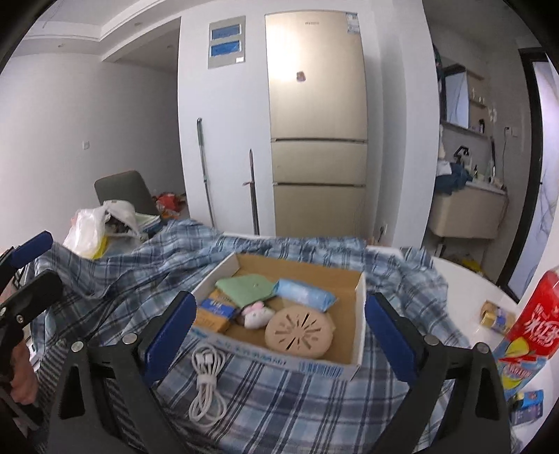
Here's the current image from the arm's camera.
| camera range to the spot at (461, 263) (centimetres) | 150 |
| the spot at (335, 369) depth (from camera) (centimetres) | 19 |
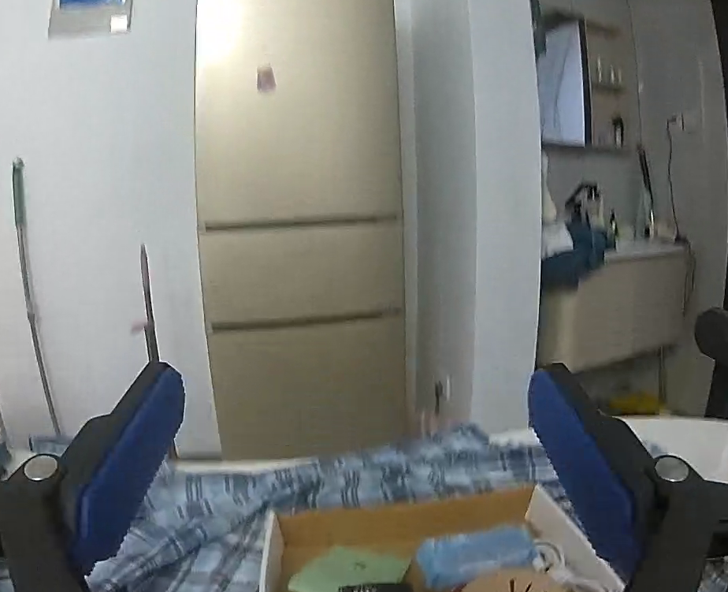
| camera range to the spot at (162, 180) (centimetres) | 151 |
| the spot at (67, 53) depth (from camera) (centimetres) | 131 |
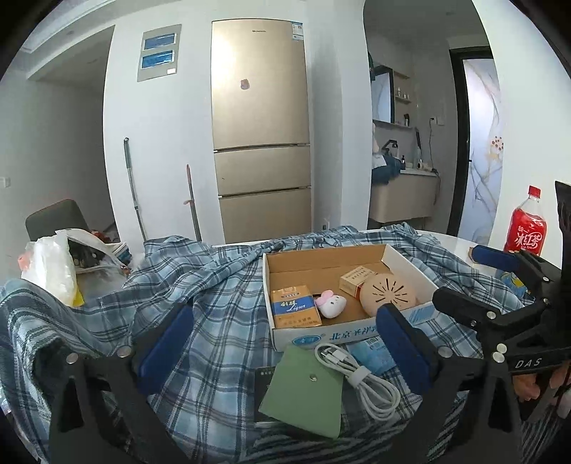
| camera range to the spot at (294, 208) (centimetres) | 126 |
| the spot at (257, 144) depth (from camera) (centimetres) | 106 |
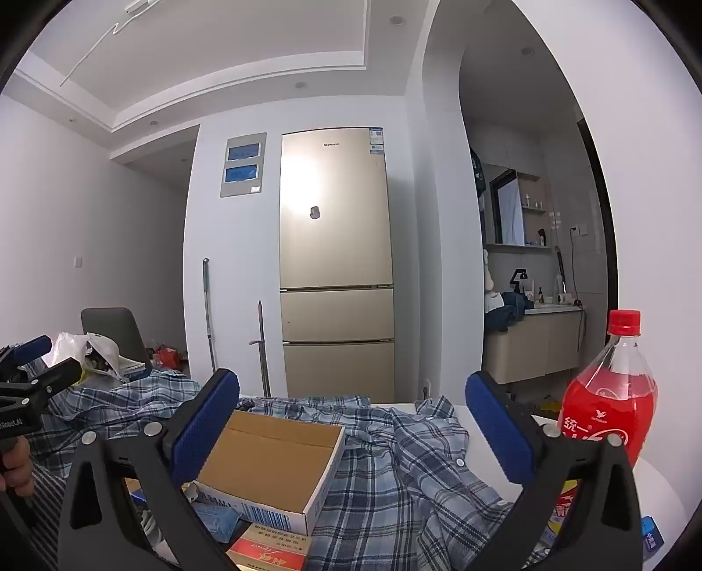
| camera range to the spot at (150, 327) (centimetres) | 257 |
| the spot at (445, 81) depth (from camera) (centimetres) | 118 |
